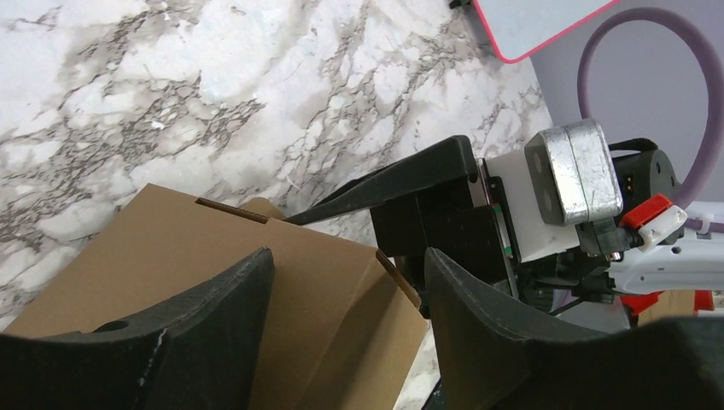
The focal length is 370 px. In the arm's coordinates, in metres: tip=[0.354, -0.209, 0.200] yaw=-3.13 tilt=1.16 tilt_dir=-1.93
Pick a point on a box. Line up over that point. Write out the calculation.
Box: pixel (345, 322)
Spot straight below the gripper: (347, 256)
Offset right in the image ≈ -0.008 m
Offset up in the image ≈ -0.024 m
Image right, in the arm's axes = (cos(yaw), sin(yaw)) = (cos(-3.13), sin(-3.13)) = (-1.000, -0.012)
Image up, in the arm's axes = (-sin(yaw), cos(yaw)) = (0.012, -1.000)
Move = offset right * image right + offset up * image up = -0.008 * (-1.000, -0.012) + (-0.024) * (0.012, -1.000) = (0.008, 0.024) m
New position = tip + move = (0.354, -0.209) + (0.008, 0.024) = (0.362, -0.185) m
Distance to move = sqrt(0.008^2 + 0.024^2) = 0.025 m
Lined up before the move (within 0.02 m)? 0.025 >= 0.02, so no
